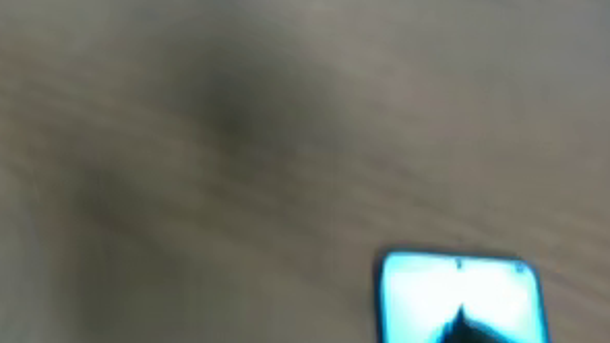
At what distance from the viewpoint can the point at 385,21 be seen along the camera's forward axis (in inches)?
15.53

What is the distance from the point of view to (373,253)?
0.34 metres

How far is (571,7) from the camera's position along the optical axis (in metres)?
0.44

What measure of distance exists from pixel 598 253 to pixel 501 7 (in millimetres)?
150

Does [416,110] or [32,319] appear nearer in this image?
[32,319]

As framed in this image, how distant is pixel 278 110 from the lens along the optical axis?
0.35 metres

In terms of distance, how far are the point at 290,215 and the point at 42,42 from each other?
0.15 m

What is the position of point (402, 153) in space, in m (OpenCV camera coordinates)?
(0.048, -0.010, 0.362)

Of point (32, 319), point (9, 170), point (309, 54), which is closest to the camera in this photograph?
point (32, 319)

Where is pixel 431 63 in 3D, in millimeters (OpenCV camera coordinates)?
(68, -61, 392)

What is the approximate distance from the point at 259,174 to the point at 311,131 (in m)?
0.04

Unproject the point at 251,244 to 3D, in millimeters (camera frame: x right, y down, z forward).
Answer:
(-26, 34, 317)

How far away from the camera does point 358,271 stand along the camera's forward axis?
329 millimetres

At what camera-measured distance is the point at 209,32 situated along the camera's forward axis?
35.7cm

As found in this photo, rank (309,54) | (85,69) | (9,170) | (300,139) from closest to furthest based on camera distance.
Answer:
(9,170)
(85,69)
(300,139)
(309,54)

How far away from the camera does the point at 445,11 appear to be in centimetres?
41.1

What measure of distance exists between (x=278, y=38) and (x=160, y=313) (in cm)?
16.2

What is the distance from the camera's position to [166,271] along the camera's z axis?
299mm

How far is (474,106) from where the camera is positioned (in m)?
0.39

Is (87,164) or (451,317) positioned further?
(451,317)

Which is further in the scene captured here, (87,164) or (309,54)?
(309,54)

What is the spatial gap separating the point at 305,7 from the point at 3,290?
0.22 m

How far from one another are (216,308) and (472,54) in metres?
0.21
